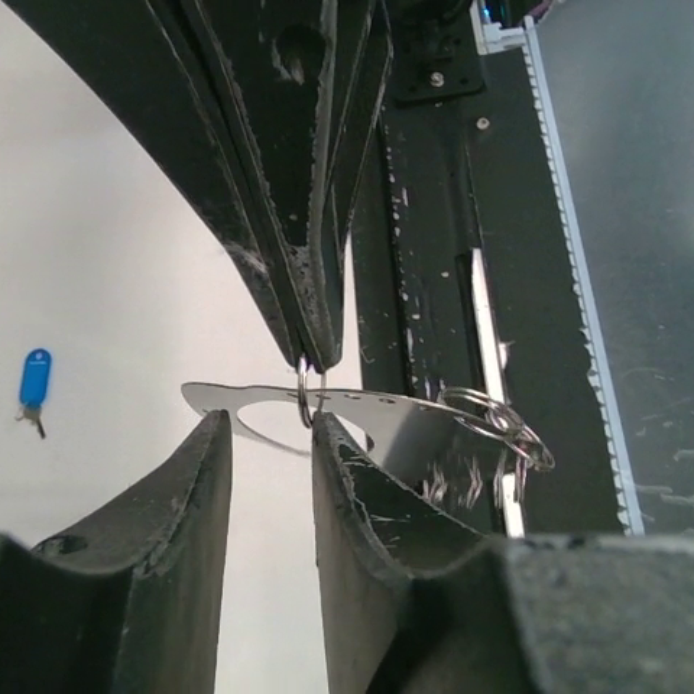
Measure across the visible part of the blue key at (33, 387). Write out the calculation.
True size: about 5.8 cm
Edge pixels: (31, 422), (37, 348)
Size in the image = sqrt((37 - 31)^2 + (422 - 348)^2) = 74 px
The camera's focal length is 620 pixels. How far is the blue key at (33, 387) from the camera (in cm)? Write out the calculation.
Distance from the camera = focal length * true size / size in the image = 620 * 5.8 / 74 = 48.6 cm
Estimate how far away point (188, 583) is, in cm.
7.6
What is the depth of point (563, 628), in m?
0.031
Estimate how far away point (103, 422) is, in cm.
46.9
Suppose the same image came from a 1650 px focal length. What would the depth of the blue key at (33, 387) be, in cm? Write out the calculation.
Distance from the camera = focal length * true size / size in the image = 1650 * 5.8 / 74 = 129.3 cm
